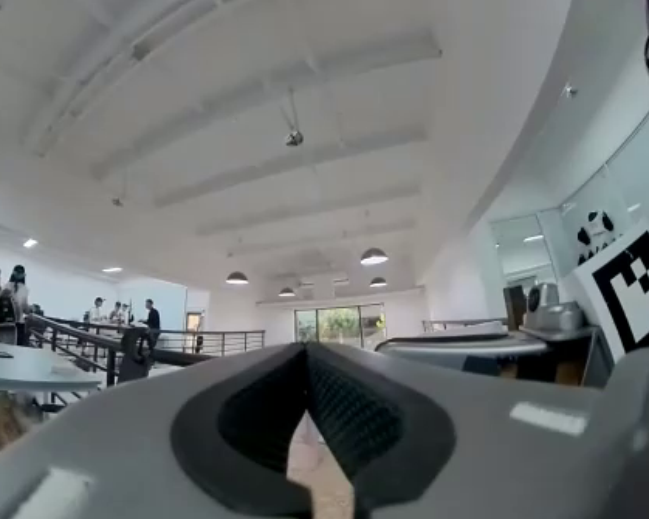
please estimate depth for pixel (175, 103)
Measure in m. Estimated at 2.218 m.
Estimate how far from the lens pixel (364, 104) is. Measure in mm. About 2732 mm.
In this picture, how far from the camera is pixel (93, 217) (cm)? It's 329.5 cm away.
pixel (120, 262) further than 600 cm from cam no
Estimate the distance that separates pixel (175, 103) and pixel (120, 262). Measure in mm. I'd say 3648 mm.
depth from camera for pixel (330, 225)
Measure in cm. 587.8 cm from the camera.
